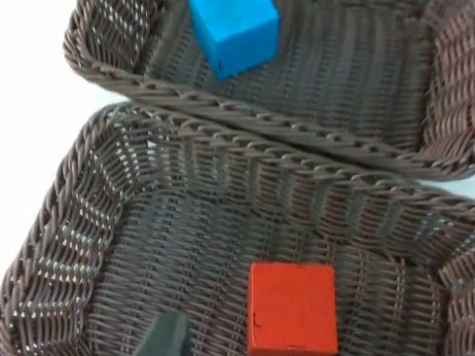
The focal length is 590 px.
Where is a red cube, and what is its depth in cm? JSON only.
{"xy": [293, 309], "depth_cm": 34.1}
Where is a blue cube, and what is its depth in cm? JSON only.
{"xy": [232, 18], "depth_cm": 40.9}
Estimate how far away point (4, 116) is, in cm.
47.0
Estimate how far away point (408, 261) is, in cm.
39.6
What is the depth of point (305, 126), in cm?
38.0
